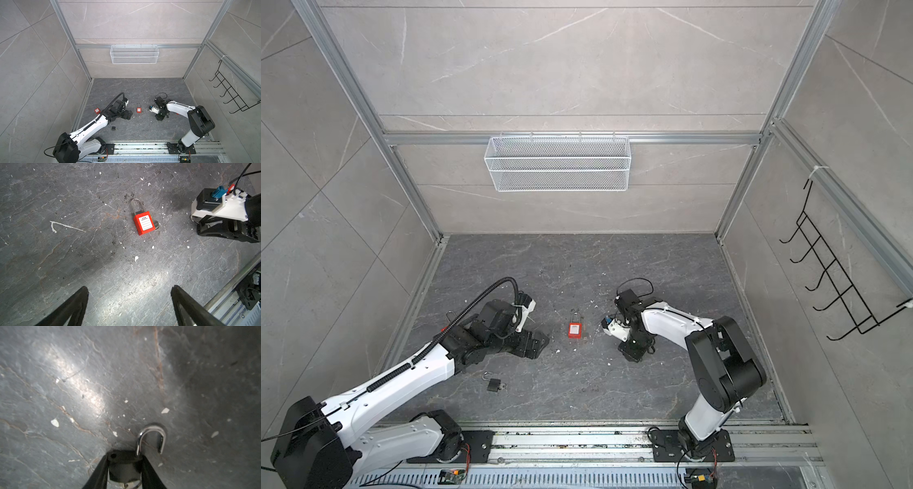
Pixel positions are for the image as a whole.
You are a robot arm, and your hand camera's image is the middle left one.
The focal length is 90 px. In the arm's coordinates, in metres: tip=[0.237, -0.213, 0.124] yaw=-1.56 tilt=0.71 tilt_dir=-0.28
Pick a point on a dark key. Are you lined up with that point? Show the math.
Dark key: pixel (156, 224)
Where the gripper would land, going straight down: (116, 276)
Offset right in the picture ≈ 0.100 m
Offset up in the picture ≈ 0.118 m
Picture right, in the arm's axes = (cos(yaw), sin(yaw)) = (cos(-1.56), sin(-1.56)) = (0.011, -1.000)
Picture up, in the arm's axes = (-sin(yaw), cos(yaw)) = (1.000, 0.011)
Move = offset right × picture right + offset up × picture up = 0.100 × (0.011, -1.000) + 0.118 × (1.000, 0.011) = (0.119, -0.099) m
New position = tip + move = (0.237, -0.213) + (0.119, -0.099) = (0.356, -0.312) m
Distance to move = √(0.119² + (-0.099)²) = 0.155 m
Lined up (within 0.02 m)? 0.155 ≥ 0.02, so no
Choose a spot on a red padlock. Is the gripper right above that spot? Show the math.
Red padlock: pixel (143, 223)
Where the gripper would land, going straight down: (116, 276)
Offset right in the picture ≈ 0.058 m
Offset up in the picture ≈ 0.110 m
Picture right, in the arm's axes = (cos(yaw), sin(yaw)) = (cos(-1.56), sin(-1.56)) = (0.011, -1.000)
Picture up, in the arm's axes = (-sin(yaw), cos(yaw)) = (1.000, 0.011)
Move = offset right × picture right + offset up × picture up = 0.058 × (0.011, -1.000) + 0.110 × (1.000, 0.011) = (0.111, -0.057) m
New position = tip + move = (0.237, -0.213) + (0.111, -0.057) = (0.348, -0.270) m
Distance to move = √(0.111² + (-0.057)²) = 0.125 m
Lined up (within 0.02 m)? 0.125 ≥ 0.02, so no
